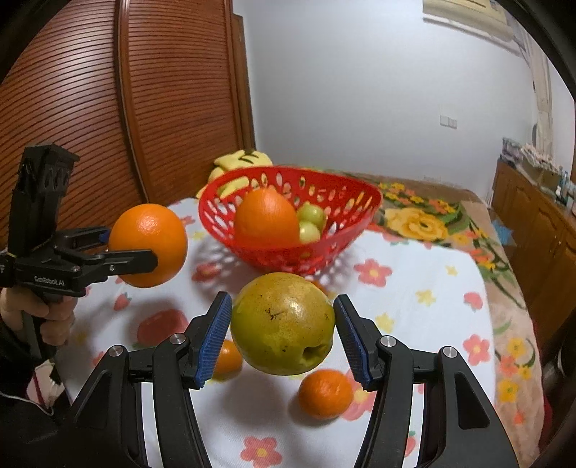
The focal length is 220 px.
How far away does the point at column 271, row 301 sit from the point where this was shot? Answer: 0.100 metres.
What distance separates the perforated red plastic basket near column 346, row 230 from the camera? Answer: 0.193 metres.
I need the actual distance from the flowered tablecloth near column 414, row 288 to the perforated red plastic basket near column 346, row 230, not the on-screen one. Answer: 0.151 metres.
From the camera, how far is the yellow-green pear near column 283, row 324? Answer: 0.093 metres.
How far is the yellow-green pear near column 283, row 324 located from the point at column 271, row 301? Answer: 0.012 metres.
Estimate depth: the flowered tablecloth near column 414, row 288. Answer: 0.252 metres.
I'm wondering how far the point at column 243, row 156 is from the point at column 336, row 161. Answer: 1.195 metres.
